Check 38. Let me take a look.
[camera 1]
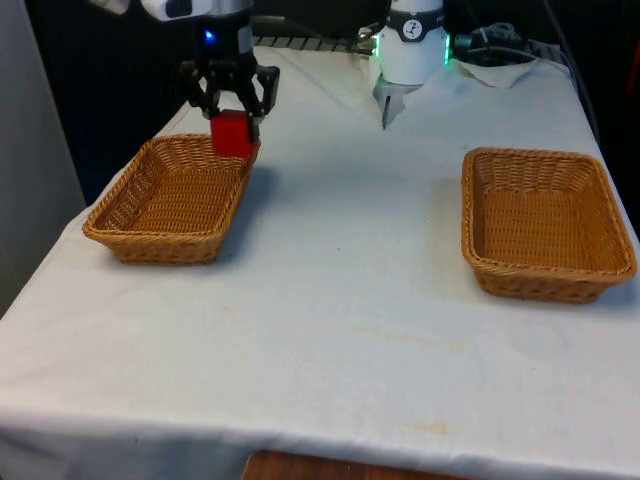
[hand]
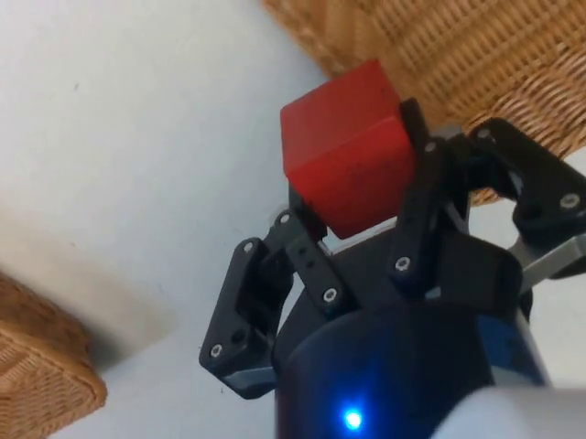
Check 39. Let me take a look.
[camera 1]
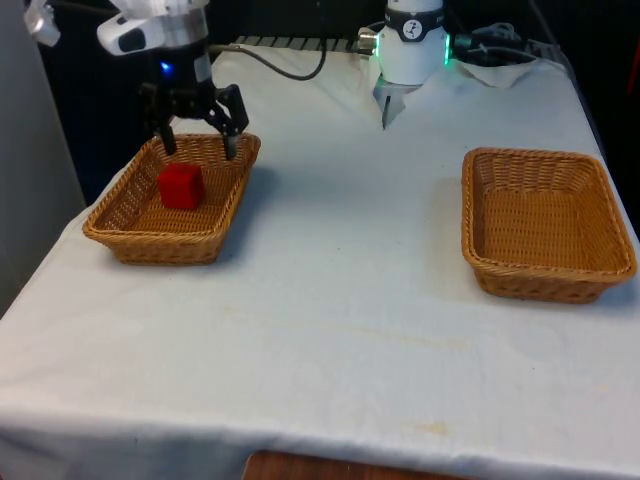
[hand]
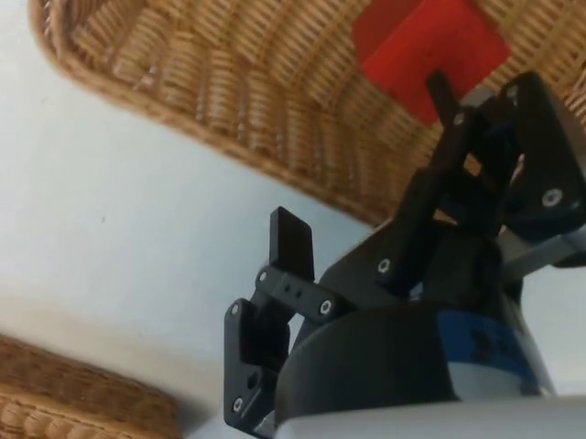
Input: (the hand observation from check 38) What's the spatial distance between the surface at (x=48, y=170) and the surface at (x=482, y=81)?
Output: 30.8cm
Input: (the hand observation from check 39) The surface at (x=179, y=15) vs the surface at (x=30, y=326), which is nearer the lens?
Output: the surface at (x=179, y=15)
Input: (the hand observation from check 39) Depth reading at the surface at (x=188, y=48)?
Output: 29.5cm
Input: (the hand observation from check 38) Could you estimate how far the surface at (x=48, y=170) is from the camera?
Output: 41.0cm
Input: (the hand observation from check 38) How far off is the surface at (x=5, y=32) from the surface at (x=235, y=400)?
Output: 44.0cm
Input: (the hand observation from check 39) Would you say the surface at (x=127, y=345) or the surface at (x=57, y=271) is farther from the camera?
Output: the surface at (x=127, y=345)
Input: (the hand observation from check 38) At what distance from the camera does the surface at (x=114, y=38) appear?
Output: 34.7cm
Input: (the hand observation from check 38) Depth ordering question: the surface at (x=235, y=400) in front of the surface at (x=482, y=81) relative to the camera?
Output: no
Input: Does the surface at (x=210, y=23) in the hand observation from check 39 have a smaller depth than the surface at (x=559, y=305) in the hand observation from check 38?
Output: yes
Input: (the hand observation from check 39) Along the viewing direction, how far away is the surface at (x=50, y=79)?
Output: 33.1cm
